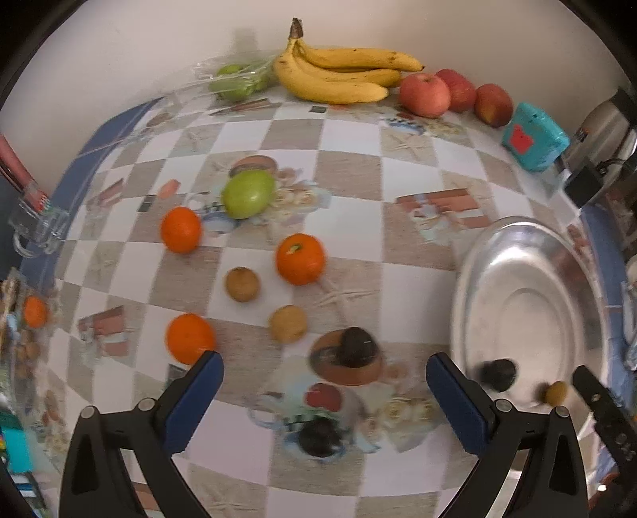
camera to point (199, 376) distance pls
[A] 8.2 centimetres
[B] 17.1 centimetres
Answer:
[A]
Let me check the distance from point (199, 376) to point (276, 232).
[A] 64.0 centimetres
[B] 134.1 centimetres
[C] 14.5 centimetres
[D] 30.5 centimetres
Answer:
[C]
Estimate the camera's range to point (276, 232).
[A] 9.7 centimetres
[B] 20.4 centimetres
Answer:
[B]
